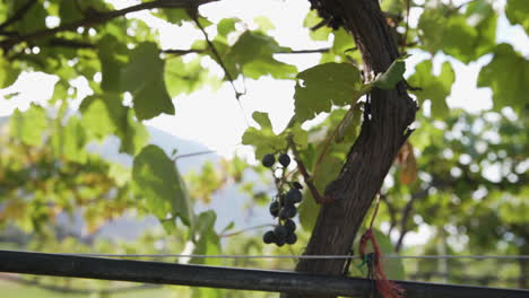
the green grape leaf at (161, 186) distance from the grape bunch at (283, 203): 25.5 centimeters
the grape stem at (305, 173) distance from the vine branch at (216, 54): 24.4 centimeters
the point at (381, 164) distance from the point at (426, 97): 31.9 centimeters
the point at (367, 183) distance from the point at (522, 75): 47.1 centimeters
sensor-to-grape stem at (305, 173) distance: 99.0 centimeters
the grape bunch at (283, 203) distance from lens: 100.4 centimeters
